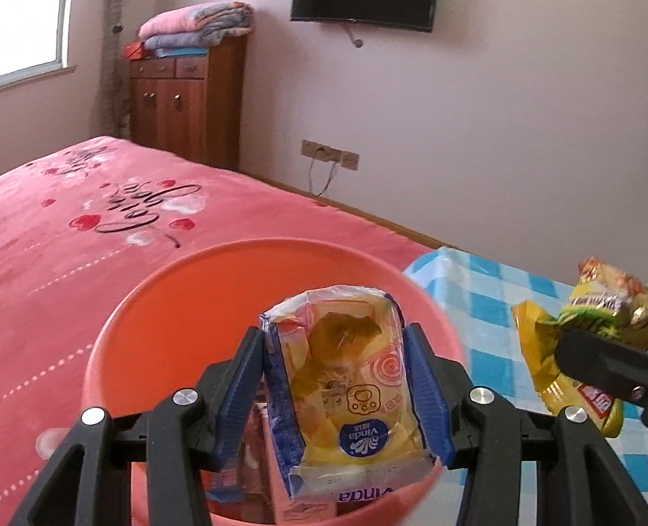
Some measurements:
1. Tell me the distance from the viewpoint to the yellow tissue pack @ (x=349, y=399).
10.5 cm
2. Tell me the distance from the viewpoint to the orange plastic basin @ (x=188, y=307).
23.0 cm
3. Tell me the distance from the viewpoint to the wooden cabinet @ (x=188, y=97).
161.3 cm
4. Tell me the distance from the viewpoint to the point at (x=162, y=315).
20.8 cm
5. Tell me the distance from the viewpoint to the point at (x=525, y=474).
21.2 cm
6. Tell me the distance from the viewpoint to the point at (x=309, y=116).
164.8 cm
